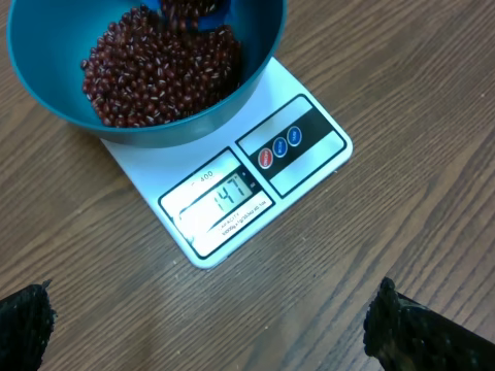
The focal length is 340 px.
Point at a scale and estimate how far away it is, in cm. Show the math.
Position in the image: (218, 183)
Opposite edges: (151, 209), (309, 93)
Span in pixels = √((309 - 151)² + (209 - 93)²) = 196 px
Real span ≈ 15.2 cm
Depth = focal length · real span / span in pixels = 340 · 15.2 / 196 = 26.4 cm
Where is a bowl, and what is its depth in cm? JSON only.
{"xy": [55, 29], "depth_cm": 23.2}
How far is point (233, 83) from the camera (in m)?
0.236
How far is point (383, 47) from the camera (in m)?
0.297
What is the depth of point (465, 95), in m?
0.278
